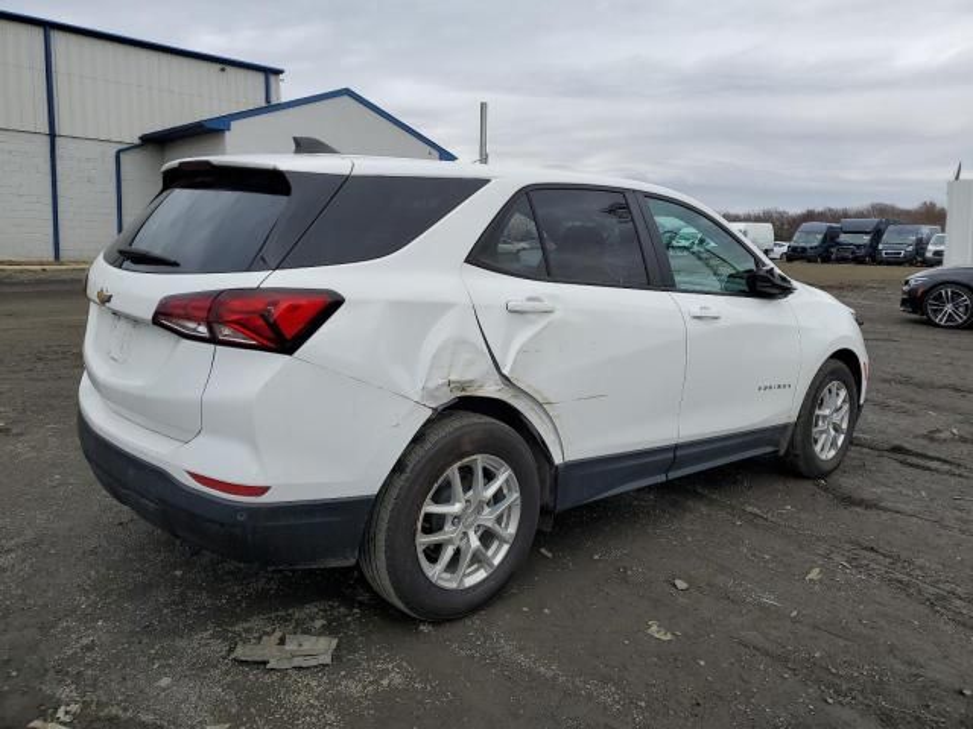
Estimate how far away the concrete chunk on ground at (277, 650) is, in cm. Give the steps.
Endpoints: (234, 646), (333, 655)
Real size: about 35.8 cm
Size in the image = sqrt((333 - 234)^2 + (655 - 646)^2) = 99 px
Focal length: about 810 px
Depth = focal length * real size / size in the image = 810 * 35.8 / 99 = 292.9 cm
